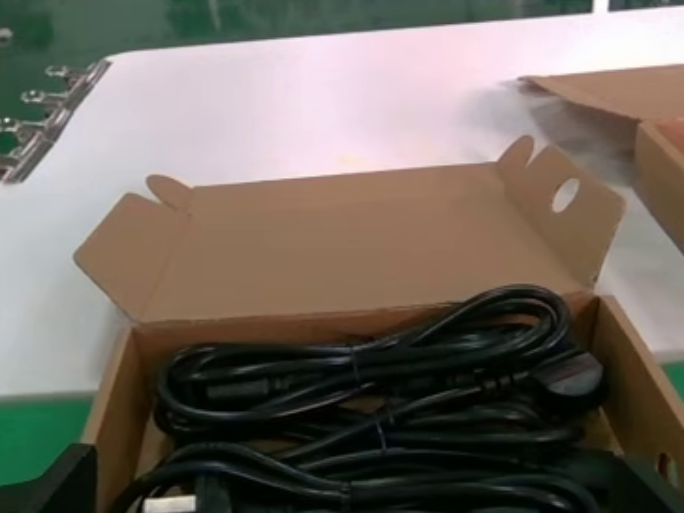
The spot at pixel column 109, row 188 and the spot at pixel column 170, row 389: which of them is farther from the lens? the spot at pixel column 109, row 188
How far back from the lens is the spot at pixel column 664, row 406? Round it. 30 centimeters
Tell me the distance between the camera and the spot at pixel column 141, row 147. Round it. 63 centimeters
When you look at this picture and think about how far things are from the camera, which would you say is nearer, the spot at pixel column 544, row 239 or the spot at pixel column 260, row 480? the spot at pixel column 260, row 480
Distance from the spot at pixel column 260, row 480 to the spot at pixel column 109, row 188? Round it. 34 centimeters
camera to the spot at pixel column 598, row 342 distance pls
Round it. 37 centimeters
